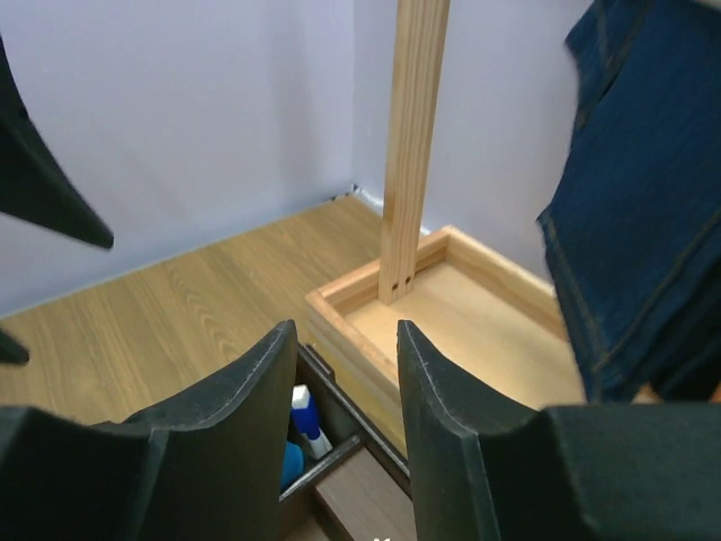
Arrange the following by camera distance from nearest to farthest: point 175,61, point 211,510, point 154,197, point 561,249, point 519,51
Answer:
point 211,510, point 561,249, point 519,51, point 175,61, point 154,197

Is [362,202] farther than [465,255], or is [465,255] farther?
[362,202]

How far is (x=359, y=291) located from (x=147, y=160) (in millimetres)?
331

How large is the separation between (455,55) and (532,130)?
13.8 centimetres

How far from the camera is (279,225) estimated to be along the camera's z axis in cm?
69.0

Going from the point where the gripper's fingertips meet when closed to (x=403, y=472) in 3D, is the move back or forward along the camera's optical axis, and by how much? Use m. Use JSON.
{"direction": "forward", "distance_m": 0.102}

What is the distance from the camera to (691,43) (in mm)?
210

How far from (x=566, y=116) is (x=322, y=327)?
1.110 ft

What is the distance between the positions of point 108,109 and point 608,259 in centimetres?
55.1

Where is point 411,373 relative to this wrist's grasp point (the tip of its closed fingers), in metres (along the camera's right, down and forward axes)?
(0.017, 0.004, -0.047)

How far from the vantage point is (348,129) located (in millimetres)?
757

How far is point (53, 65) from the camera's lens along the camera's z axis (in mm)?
468

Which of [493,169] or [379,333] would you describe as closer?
[379,333]

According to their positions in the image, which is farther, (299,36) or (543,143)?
(299,36)

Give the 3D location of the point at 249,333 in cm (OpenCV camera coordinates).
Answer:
(-13.4, 7.0, 51.9)

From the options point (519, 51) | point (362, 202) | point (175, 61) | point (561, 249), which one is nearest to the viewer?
point (561, 249)

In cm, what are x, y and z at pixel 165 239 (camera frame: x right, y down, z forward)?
(-29.4, -4.9, 65.2)

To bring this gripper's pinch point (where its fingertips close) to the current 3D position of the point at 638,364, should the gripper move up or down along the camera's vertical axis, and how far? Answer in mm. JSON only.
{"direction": "down", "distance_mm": 30}

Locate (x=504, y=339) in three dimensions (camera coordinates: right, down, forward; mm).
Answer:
(164, 78, 514)

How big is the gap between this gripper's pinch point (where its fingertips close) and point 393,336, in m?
0.370

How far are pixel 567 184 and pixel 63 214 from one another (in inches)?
13.16

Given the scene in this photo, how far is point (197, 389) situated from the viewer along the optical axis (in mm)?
89

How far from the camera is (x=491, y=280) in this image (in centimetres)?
56.6

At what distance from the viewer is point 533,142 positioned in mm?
496

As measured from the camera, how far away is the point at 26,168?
0.782ft

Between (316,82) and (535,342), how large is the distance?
19.12 inches

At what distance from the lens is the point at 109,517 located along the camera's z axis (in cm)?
4.4
